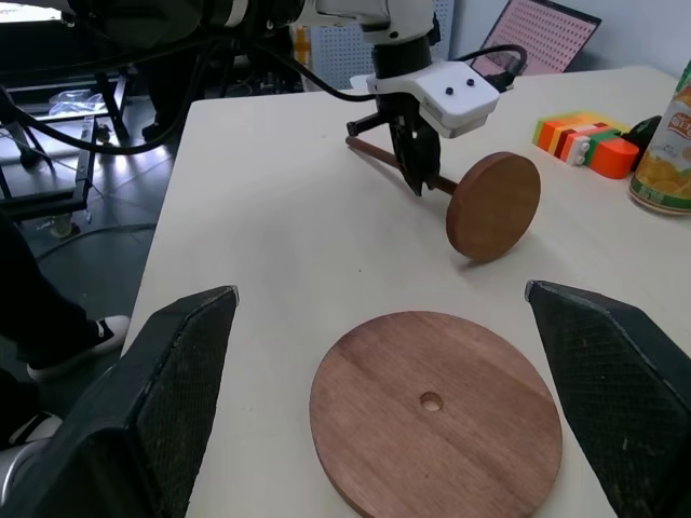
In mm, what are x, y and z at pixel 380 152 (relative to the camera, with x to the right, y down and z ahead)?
(44, -117, 467)

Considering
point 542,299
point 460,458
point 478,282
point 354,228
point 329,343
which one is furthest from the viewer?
point 354,228

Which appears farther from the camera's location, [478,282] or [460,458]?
[478,282]

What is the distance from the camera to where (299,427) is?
239 millimetres

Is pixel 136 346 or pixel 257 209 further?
pixel 257 209

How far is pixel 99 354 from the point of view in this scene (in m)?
1.18

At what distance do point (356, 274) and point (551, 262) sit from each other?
16.0 centimetres

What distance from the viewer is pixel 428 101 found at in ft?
1.01

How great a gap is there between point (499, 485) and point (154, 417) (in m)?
0.20

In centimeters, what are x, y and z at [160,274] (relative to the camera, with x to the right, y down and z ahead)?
(-14.5, 1.2, 34.2)

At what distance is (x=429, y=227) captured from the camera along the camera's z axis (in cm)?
38.6

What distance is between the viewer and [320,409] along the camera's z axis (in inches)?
9.34

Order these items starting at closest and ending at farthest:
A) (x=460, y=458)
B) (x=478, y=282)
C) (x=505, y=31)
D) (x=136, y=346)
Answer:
(x=136, y=346)
(x=460, y=458)
(x=478, y=282)
(x=505, y=31)

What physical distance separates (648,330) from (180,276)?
322 mm

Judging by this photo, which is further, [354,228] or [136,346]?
[354,228]

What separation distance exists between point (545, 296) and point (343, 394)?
0.571 ft

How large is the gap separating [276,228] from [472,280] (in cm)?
17.4

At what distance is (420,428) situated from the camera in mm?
228

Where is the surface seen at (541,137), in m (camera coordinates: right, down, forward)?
(0.238, -0.145, 0.502)

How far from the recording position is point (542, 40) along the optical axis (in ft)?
3.46

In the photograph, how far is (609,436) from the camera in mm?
71

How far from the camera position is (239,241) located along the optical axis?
1.221 ft

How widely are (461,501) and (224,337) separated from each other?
0.548 feet
